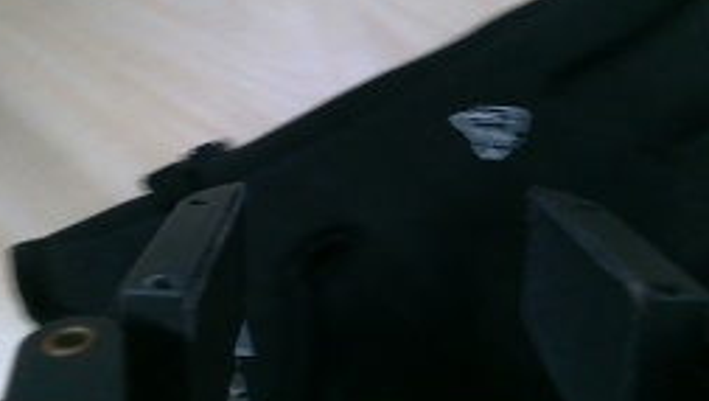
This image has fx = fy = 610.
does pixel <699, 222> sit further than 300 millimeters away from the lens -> no
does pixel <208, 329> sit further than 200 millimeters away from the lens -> no
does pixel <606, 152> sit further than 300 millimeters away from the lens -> no
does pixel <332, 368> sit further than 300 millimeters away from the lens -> no
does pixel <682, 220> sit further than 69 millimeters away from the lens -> yes
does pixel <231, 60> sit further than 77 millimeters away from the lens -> yes
